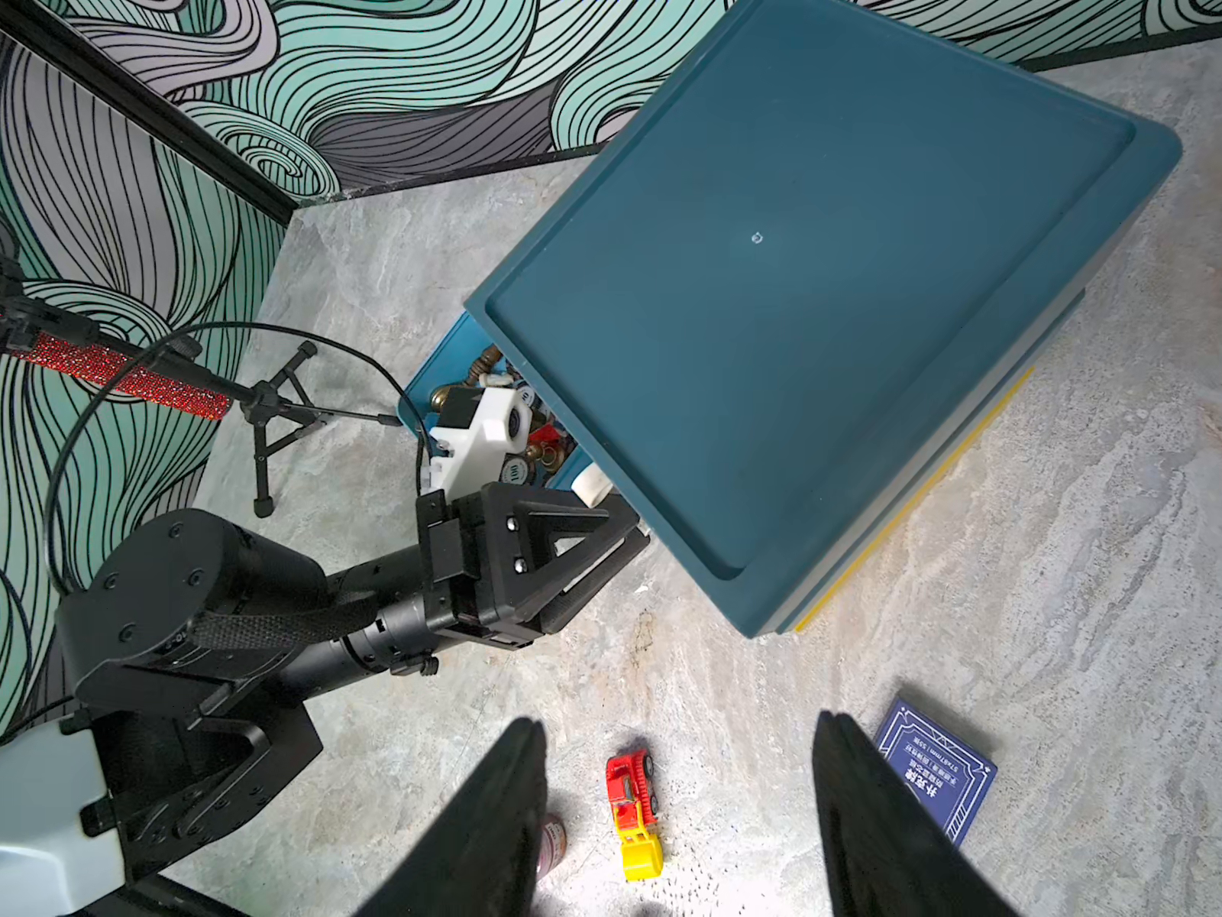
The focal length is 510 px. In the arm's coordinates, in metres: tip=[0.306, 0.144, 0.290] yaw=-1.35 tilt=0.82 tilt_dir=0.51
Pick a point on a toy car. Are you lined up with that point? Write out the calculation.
Toy car: at (628, 769)
Where the gripper would land, going straight down: (789, 663)
Gap right in the picture: about -0.112 m
Gap up in the picture: about -0.067 m
Picture right, in the arm's axes = (cos(yaw), sin(yaw)) = (cos(-1.35), sin(-1.35)) = (0.219, -0.976)
Picture up, in the arm's axes = (-sin(yaw), cos(yaw)) = (0.976, 0.219)
Move = gap right * picture right + gap up * picture up = -0.112 * (0.219, -0.976) + (-0.067) * (0.976, 0.219) = (-0.090, 0.095) m
Target = tip + move = (0.306, 0.144) + (-0.090, 0.095) = (0.216, 0.239) m
Length of the move = sqrt((-0.090)^2 + 0.095^2) = 0.131 m
Lined up (within 0.02 m)? 0.131 >= 0.02, so no
